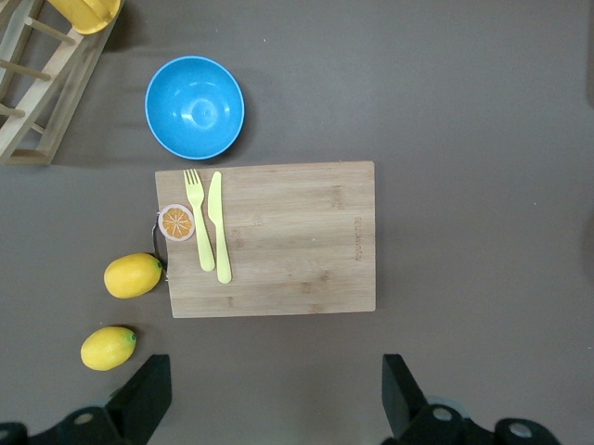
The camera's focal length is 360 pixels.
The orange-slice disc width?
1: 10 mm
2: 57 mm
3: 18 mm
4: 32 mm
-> 2
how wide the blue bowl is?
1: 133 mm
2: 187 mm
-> 1
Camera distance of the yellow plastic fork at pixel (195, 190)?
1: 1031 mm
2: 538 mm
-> 2
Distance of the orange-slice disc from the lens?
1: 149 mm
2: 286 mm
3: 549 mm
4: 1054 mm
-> 3
